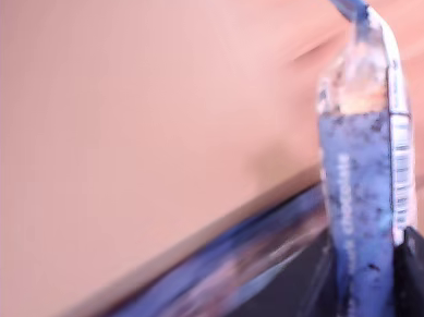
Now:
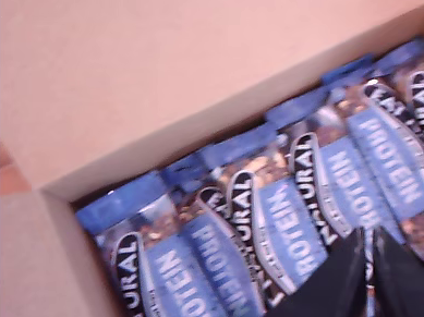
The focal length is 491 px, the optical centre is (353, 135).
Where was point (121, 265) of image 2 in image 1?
out of view
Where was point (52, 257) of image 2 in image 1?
out of view
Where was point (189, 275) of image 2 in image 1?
out of view
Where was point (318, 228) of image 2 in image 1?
out of view
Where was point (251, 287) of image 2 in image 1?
out of view
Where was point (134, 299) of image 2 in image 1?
out of view
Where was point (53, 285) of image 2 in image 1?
out of view
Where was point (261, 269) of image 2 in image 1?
out of view
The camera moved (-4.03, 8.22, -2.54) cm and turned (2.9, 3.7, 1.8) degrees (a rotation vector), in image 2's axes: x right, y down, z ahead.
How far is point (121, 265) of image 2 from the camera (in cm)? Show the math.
Match in image 1: out of view, so can't triangulate
Depth ≈ 25.2 cm
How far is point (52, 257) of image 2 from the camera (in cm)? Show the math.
Match in image 1: out of view, so can't triangulate
Depth ≈ 22.2 cm
